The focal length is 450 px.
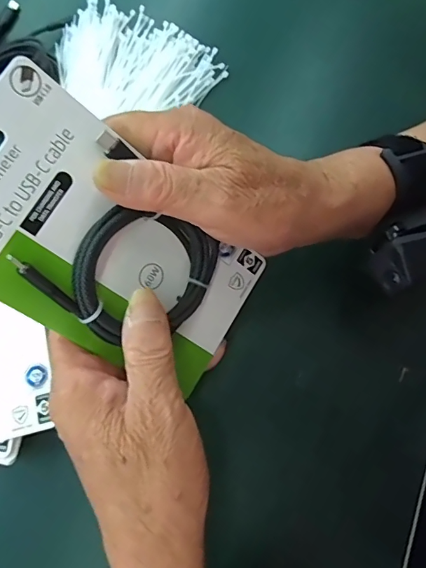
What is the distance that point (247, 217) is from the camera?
22.1 cm

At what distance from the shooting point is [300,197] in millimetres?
237

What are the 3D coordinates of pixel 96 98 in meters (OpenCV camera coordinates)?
(-0.097, -0.155, 0.361)

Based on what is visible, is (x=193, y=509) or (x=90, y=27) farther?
(x=90, y=27)

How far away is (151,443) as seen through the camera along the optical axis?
0.669 ft

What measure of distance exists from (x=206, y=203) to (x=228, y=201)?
0.010 m

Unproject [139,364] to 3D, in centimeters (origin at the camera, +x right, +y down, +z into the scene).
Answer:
(-3.5, 3.7, 21.6)

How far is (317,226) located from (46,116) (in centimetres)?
15.0

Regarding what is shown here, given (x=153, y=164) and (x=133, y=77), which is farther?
(x=133, y=77)

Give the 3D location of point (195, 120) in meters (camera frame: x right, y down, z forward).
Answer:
(-0.009, -0.083, 0.224)

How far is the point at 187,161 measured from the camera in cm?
22.2

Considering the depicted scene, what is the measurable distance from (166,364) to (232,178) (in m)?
0.094

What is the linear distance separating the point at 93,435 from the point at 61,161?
0.419 feet

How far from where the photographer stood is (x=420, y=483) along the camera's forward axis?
310mm

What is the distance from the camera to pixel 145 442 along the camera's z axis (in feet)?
0.669

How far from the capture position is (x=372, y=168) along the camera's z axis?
0.256 meters

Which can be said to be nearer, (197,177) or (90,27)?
(197,177)

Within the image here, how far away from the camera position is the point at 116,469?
0.666ft

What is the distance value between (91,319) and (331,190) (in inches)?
5.66

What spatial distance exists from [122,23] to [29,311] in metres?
0.298

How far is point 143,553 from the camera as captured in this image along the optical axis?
20.2 centimetres
